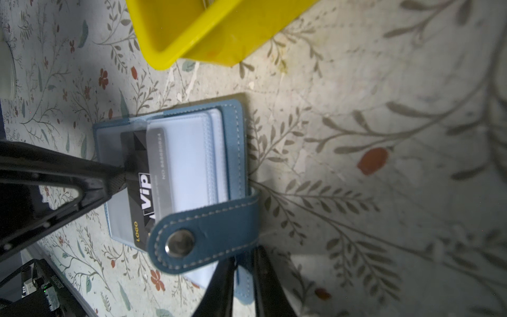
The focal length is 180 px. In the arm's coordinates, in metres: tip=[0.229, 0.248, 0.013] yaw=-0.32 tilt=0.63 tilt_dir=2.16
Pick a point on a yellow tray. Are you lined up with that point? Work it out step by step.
Yellow tray: at (215, 25)
Spot straight below the gripper: (246, 257)
Error right in the picture ≈ 0.011 m, after correcting for the viewing angle (in raw pixels, the point is left of the landing spot)
Error up in the picture ≈ 0.087 m
Picture right, in the arm's axes = (cos(yaw), sin(yaw)) = (cos(-0.32), sin(-0.32)) = (0.949, -0.315)
Picture up, in the arm's axes = (-sin(yaw), cos(yaw)) = (0.315, 0.949)
Move = error right × picture right + error up × picture up = 0.011 × (0.949, -0.315) + 0.087 × (0.315, 0.949) = (0.038, 0.079) m
Target = tip + move = (0.229, 0.248) + (0.038, 0.079) = (0.267, 0.327) m
Distance to move = √(0.038² + 0.079²) = 0.088 m
Lined up (within 0.02 m)? 0.088 ≥ 0.02, so no
